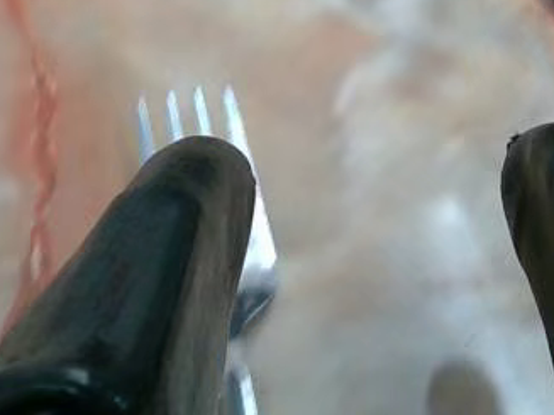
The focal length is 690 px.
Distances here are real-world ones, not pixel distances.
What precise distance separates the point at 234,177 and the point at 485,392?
0.055 metres

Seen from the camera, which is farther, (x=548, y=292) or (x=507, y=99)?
(x=507, y=99)

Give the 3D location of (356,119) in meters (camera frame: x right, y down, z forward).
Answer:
(0.018, -0.021, 0.158)

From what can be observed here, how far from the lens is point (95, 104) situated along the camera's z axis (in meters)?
0.164

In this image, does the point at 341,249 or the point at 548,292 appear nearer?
the point at 548,292

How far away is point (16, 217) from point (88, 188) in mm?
15

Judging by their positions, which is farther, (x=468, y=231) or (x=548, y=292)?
(x=468, y=231)

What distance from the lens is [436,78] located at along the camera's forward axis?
16.6 centimetres

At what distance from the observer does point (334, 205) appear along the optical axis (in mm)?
141

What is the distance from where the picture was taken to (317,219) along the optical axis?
139mm

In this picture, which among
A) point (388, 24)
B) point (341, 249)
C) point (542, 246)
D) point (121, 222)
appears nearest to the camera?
point (121, 222)

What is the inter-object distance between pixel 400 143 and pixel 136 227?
93 millimetres

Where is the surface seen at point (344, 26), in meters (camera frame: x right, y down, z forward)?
(0.018, -0.049, 0.182)

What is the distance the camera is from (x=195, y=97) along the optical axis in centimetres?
16.4

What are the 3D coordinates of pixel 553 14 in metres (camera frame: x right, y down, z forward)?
(0.077, -0.054, 0.183)

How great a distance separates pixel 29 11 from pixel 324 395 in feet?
0.445

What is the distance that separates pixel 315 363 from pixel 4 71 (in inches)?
4.31

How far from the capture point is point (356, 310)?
0.124 meters

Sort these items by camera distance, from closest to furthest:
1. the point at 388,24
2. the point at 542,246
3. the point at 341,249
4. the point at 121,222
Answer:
the point at 121,222 < the point at 542,246 < the point at 341,249 < the point at 388,24

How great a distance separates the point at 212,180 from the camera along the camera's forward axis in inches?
3.68

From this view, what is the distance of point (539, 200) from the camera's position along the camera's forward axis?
3.69 inches

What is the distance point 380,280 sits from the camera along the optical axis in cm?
12.8

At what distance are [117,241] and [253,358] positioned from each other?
0.056 metres
